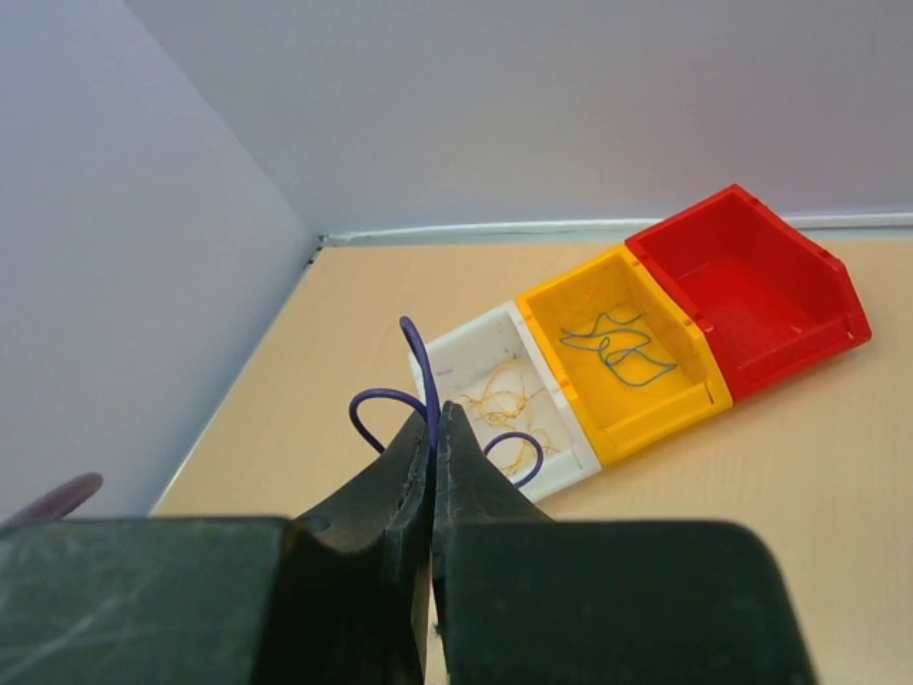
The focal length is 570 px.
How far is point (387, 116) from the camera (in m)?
0.662
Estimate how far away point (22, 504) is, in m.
0.628
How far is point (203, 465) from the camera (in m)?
0.716
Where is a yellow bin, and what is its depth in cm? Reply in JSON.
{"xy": [632, 363], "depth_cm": 54.2}
